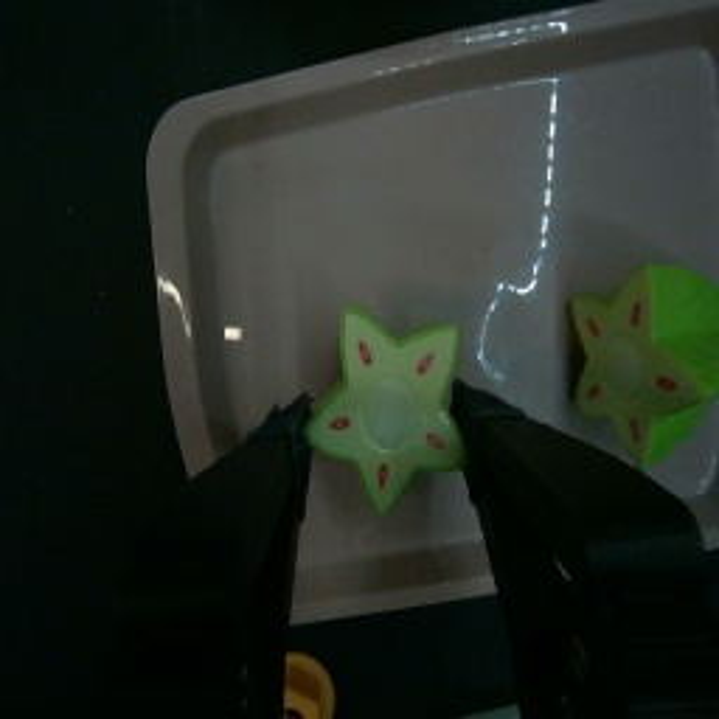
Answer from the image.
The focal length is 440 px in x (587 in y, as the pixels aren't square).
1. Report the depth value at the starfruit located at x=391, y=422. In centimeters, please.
13.3 cm.
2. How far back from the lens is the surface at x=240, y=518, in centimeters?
8.1 cm.
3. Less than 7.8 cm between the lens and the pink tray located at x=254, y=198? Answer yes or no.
No.
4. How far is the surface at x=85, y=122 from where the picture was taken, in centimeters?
16.7 cm.
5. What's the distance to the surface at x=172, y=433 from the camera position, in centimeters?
17.8 cm.
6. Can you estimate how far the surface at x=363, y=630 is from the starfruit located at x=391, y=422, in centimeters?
9.2 cm.
